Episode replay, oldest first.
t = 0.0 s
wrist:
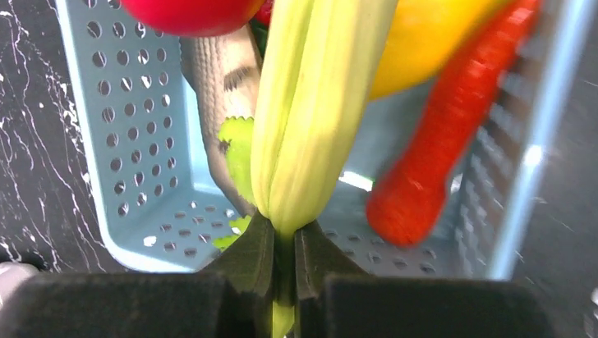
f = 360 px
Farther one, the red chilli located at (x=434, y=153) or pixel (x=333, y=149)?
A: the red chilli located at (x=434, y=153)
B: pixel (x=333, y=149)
A
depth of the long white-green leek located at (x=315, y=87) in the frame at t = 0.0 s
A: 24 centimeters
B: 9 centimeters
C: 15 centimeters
B
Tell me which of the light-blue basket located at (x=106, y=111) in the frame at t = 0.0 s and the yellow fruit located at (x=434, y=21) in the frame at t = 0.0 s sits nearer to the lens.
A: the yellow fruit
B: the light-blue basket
A
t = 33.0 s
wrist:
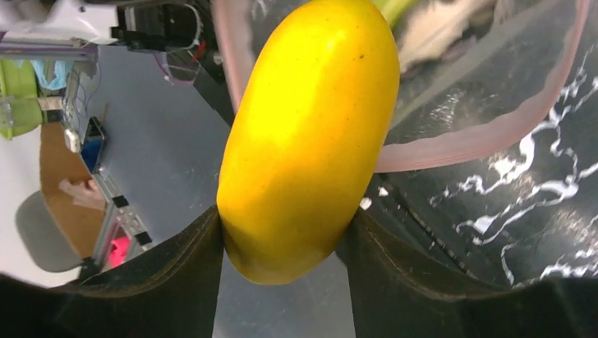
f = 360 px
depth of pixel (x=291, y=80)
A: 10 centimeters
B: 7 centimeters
A
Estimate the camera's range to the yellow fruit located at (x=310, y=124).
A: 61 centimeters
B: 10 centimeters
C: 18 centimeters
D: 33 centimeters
B
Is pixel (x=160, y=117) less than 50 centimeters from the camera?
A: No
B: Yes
A
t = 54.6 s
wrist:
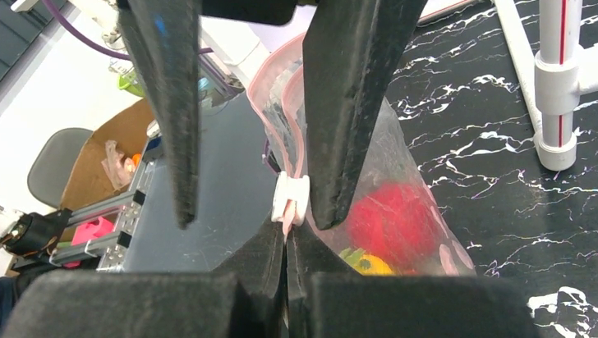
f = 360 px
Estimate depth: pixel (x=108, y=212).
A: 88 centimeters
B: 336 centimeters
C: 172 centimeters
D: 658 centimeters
A
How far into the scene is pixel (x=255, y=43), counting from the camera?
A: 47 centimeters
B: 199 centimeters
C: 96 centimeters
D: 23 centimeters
A
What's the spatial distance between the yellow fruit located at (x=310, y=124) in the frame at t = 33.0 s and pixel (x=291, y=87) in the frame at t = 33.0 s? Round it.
1 centimeter
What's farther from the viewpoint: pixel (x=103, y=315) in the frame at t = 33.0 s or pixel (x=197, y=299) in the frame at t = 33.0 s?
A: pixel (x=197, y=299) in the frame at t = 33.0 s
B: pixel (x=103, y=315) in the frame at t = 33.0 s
A
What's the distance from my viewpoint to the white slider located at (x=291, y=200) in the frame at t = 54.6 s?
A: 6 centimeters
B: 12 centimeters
B
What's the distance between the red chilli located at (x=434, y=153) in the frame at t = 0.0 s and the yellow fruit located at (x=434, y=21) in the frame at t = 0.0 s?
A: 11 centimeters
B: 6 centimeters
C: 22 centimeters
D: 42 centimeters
B
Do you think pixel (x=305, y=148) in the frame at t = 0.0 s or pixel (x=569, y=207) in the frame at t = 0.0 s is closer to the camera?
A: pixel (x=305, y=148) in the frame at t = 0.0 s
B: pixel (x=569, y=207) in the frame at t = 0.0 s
A
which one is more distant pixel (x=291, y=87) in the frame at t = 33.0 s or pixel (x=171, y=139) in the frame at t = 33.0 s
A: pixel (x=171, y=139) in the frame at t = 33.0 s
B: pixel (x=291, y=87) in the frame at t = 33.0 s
A
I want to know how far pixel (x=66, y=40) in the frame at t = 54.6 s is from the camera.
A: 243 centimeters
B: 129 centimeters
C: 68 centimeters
A
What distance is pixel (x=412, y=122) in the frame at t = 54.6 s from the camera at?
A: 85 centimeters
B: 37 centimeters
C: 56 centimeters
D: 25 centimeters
C
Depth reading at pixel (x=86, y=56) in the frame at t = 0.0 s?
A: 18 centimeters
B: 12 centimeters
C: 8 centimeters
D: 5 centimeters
A
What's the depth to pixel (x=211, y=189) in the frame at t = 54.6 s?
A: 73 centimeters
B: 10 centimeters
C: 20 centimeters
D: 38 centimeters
A
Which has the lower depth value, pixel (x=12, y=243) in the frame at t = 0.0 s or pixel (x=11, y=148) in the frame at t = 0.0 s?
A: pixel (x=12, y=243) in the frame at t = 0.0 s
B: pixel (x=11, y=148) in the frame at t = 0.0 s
B
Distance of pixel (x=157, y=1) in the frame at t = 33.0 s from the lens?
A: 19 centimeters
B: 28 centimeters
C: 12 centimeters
C
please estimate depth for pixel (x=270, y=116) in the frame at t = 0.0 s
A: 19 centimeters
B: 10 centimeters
B
